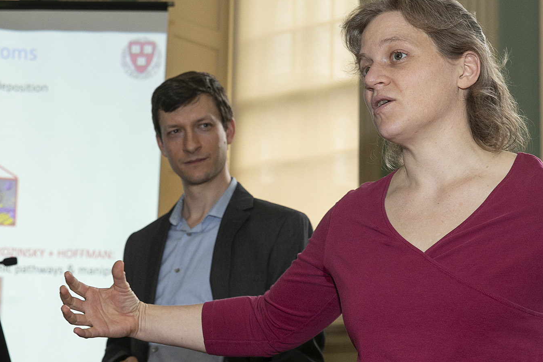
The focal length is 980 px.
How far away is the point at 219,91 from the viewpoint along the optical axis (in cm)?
278

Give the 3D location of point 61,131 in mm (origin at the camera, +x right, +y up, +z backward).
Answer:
(-880, 209, -4211)

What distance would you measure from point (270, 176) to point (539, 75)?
1.77 metres

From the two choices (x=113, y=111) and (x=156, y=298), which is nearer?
(x=156, y=298)

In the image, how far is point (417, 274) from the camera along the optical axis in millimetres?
1300

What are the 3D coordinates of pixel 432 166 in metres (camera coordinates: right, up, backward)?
(0.24, 0.02, -1.45)

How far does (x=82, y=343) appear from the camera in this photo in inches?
157

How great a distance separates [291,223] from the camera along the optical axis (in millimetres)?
2500

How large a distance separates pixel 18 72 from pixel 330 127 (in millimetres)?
1739

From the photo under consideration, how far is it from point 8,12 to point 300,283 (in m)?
3.18

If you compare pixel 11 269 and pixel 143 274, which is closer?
pixel 143 274

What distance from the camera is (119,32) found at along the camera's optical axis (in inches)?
169

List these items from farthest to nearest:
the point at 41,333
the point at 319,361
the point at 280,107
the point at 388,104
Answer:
the point at 280,107
the point at 41,333
the point at 319,361
the point at 388,104

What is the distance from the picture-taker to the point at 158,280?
8.39 ft

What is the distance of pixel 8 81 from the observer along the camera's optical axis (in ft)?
13.9

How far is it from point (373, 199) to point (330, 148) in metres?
3.80

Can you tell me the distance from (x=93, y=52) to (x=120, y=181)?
0.58 meters

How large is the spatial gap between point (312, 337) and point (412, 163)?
0.33m

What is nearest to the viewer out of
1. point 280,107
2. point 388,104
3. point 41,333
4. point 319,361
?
point 388,104

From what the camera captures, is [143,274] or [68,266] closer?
[143,274]

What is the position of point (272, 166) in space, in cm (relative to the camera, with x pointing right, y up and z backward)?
(1, 8, -549)

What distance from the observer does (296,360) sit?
7.65 feet

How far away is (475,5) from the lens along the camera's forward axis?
4.40 m
